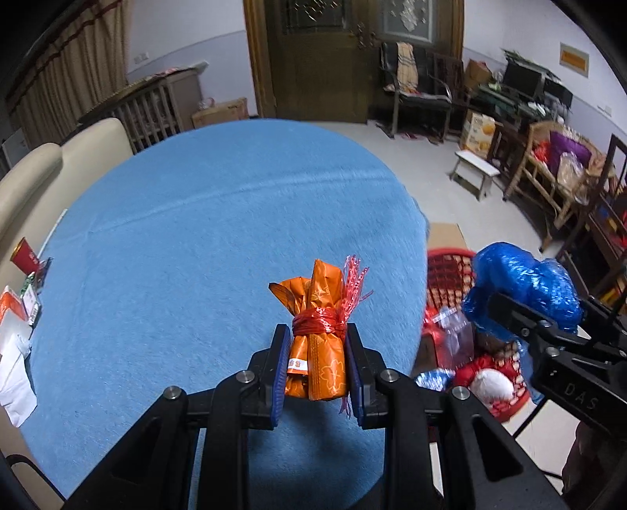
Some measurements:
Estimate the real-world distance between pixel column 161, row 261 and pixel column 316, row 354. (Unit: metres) Roughly 0.23 m.
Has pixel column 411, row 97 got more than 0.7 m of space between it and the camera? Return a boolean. True
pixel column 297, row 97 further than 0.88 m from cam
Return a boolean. True
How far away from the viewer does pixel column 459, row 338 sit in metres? Depth: 0.29 m.
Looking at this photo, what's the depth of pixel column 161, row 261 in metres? It's roughly 0.24 m from the lens.
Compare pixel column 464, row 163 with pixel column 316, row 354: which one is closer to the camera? Pixel column 316, row 354, I think.
